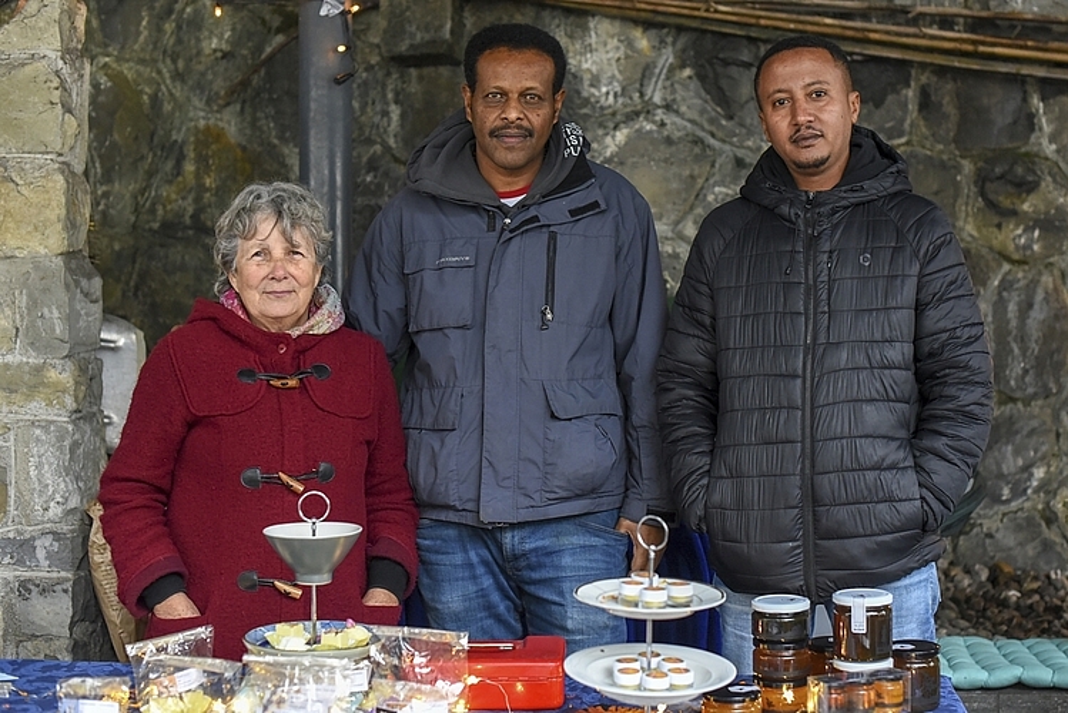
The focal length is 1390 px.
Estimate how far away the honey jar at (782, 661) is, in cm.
211.5
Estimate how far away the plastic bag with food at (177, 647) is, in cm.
216.0
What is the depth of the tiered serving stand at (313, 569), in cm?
203.5
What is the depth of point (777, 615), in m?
2.119
